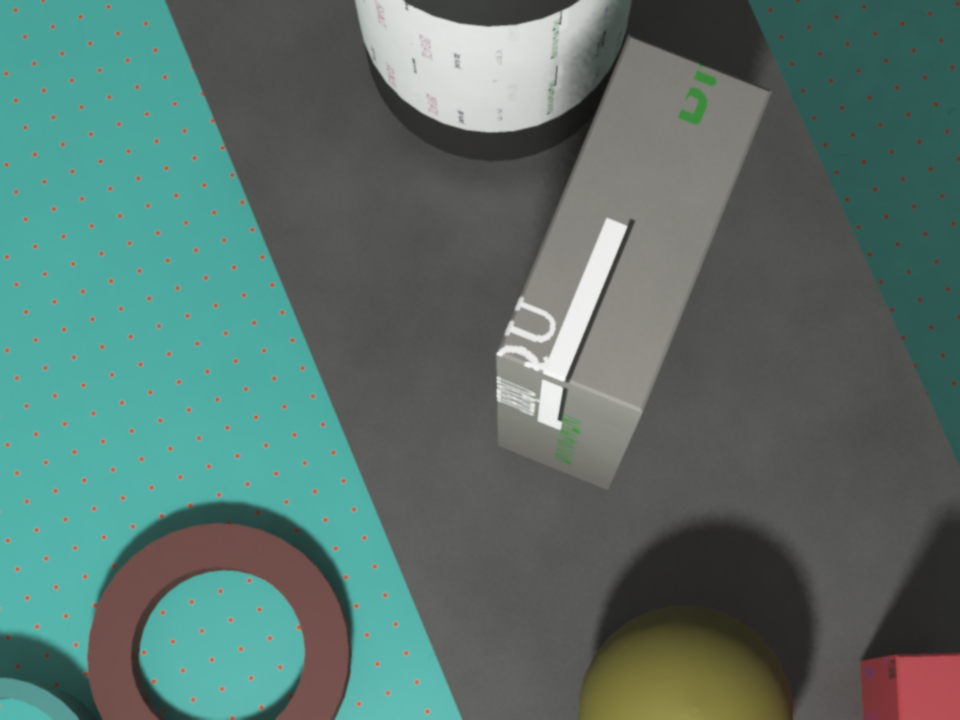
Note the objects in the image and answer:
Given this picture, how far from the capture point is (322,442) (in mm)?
1065

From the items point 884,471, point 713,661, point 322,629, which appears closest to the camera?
point 713,661

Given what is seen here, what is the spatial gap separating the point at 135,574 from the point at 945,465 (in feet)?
1.32

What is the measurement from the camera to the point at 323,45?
0.80m

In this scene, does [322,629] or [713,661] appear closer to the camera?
[713,661]

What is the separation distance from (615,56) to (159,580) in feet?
1.26

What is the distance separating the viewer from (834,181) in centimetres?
108.2

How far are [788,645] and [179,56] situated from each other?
0.47 meters

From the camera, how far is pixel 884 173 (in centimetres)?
108.2

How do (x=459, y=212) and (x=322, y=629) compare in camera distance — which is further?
(x=322, y=629)

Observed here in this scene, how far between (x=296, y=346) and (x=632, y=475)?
32.6 centimetres

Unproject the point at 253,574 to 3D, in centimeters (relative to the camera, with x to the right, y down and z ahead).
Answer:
(-9.9, 9.4, 103.2)

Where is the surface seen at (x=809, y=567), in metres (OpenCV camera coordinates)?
(0.108, 0.068, 0.773)

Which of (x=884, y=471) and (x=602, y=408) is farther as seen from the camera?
(x=884, y=471)

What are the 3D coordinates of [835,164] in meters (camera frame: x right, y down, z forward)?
(0.164, -0.090, 1.083)

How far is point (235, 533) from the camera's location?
1.03 meters

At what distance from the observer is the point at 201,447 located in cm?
106.5

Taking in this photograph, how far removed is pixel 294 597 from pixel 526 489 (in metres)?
0.28

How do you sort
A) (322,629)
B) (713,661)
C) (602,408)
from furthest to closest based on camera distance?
(322,629) > (713,661) > (602,408)

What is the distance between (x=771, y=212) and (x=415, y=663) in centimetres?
34.2

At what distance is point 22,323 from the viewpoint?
42.32 inches

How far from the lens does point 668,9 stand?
2.633ft

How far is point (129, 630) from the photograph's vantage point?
102.9 cm
